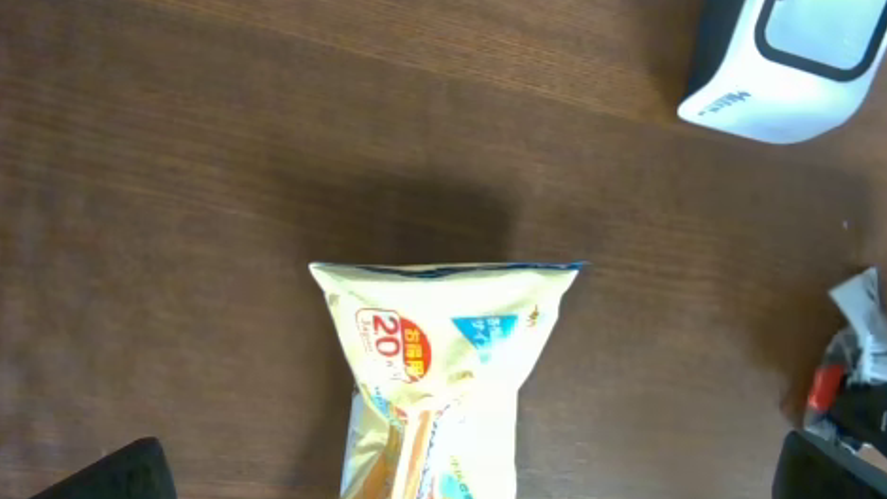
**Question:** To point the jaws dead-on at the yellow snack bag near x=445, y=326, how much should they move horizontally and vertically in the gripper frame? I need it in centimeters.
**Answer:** left by 1.5 centimeters, down by 8.4 centimeters

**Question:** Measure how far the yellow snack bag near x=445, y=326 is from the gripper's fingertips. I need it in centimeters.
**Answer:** 19.1 centimeters

